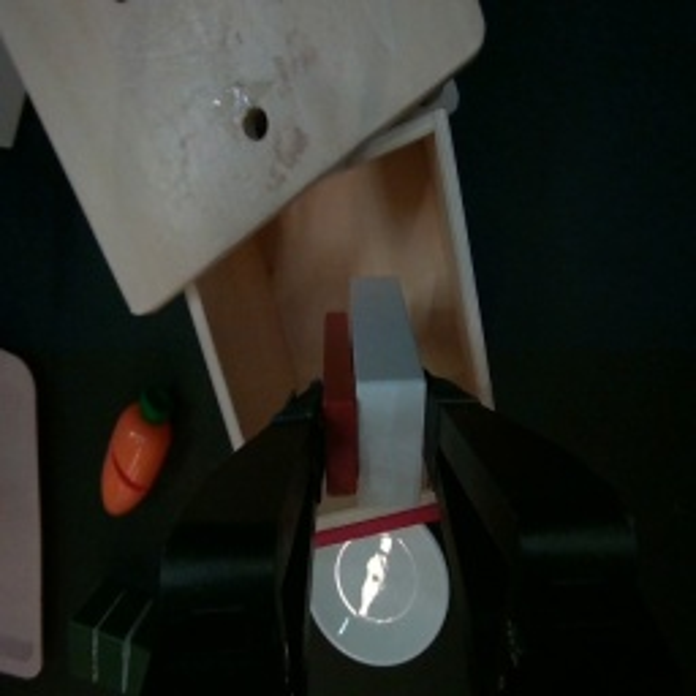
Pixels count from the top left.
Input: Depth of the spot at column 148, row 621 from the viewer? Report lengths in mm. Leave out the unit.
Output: 325
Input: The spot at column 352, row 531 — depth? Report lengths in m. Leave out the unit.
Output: 0.198
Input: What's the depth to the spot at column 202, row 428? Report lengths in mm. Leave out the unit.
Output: 302
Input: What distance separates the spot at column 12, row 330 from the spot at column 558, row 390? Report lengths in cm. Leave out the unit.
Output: 38.6
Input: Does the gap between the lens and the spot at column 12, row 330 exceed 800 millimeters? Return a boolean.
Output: false
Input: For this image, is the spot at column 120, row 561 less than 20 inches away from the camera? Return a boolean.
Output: true
